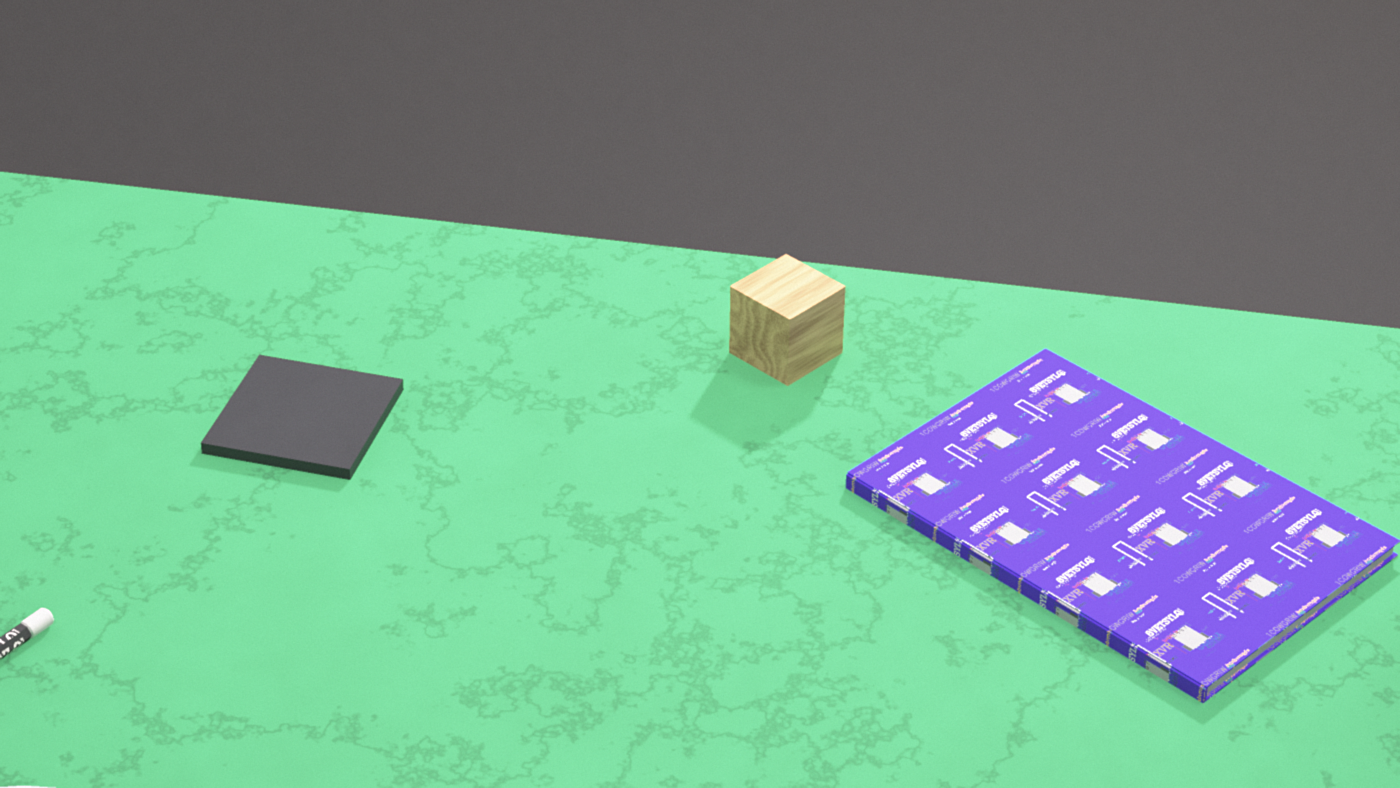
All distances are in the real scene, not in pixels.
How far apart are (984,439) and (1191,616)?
154 millimetres

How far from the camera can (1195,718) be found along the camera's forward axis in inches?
53.72

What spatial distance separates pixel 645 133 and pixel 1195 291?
0.55 m

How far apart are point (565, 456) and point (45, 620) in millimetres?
261

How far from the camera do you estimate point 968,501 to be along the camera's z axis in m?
1.47

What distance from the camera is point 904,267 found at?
2.81m

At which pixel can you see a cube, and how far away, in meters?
[786, 319], 1.537 meters

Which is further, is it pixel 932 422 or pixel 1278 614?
pixel 932 422

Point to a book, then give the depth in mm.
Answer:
(1124, 521), 1459 mm

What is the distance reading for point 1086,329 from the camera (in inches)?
63.00

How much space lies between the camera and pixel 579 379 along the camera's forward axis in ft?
5.12

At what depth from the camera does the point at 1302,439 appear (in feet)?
5.01

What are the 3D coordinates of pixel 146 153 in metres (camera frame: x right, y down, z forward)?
(-0.517, -0.225, 2.950)

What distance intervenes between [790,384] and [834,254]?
1272 millimetres

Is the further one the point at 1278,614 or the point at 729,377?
the point at 729,377

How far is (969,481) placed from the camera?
4.865ft

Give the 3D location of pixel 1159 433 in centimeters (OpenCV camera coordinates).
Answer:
(22.1, 1.9, 151.4)

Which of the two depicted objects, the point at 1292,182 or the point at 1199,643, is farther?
the point at 1292,182

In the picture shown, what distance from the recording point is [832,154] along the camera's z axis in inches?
116.52
